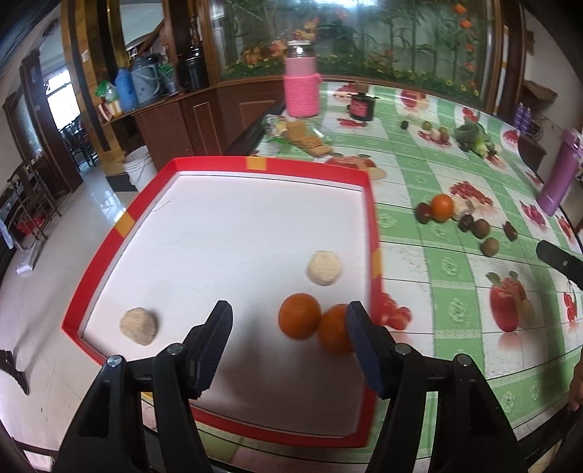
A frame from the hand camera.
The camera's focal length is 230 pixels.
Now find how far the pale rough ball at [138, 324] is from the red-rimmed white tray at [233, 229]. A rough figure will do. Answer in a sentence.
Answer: Measured in 3D, the distance from the red-rimmed white tray at [233, 229] to the pale rough ball at [138, 324] is 13 centimeters.
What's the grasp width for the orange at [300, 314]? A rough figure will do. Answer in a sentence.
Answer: The width across the orange at [300, 314] works out to 3 centimeters.
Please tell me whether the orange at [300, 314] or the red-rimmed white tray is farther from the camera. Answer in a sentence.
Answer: In this photo, of the orange at [300, 314] and the red-rimmed white tray, the more distant one is the red-rimmed white tray.
